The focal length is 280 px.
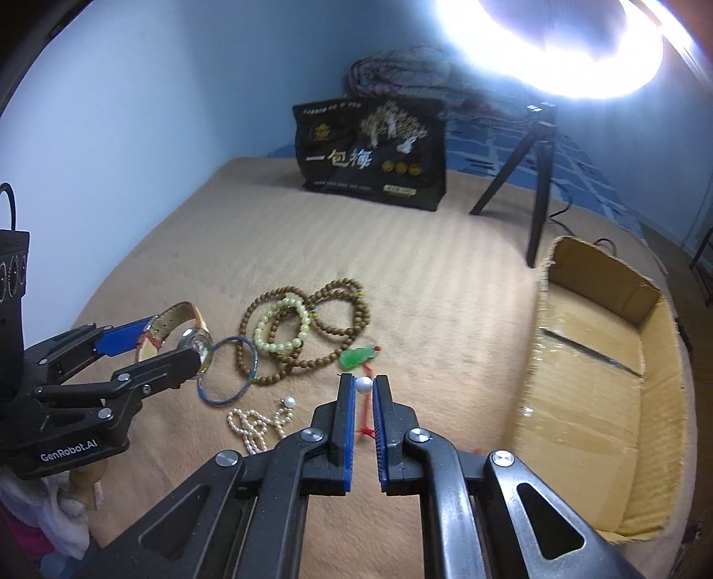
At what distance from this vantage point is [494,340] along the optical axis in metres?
0.227

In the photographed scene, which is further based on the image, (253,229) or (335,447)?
(253,229)

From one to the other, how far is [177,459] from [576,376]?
1.205ft

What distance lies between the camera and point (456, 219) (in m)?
0.352

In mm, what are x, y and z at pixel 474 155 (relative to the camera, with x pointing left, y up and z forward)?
(-283, 378, 553)

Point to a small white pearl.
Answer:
(363, 384)

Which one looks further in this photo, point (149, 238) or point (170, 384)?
point (149, 238)

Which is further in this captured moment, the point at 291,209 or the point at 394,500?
the point at 291,209

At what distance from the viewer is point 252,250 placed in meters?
0.340

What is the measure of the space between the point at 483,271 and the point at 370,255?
131mm

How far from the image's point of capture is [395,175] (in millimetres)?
357

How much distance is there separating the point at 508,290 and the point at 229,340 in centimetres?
29.5

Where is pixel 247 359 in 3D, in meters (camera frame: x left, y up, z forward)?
(0.103, -0.047, 0.238)

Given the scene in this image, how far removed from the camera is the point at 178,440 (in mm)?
188

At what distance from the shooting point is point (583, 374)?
0.186m

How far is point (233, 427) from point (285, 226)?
278mm

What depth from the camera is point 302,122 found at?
13.94 inches

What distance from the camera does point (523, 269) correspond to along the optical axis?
28.2cm
